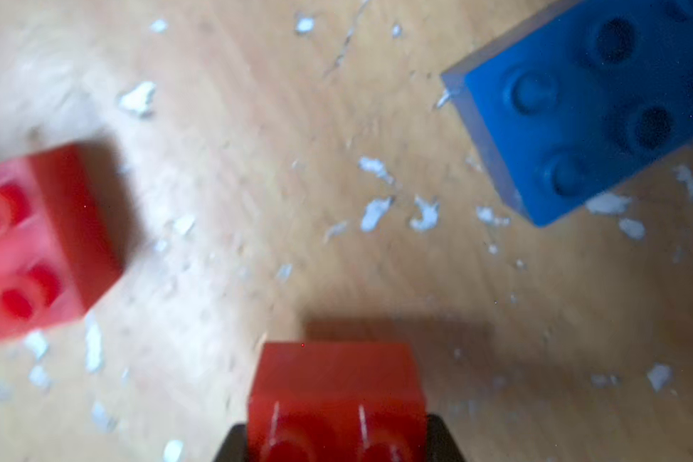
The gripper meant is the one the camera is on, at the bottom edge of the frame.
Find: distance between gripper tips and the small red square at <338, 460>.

Estimated at 14 mm.

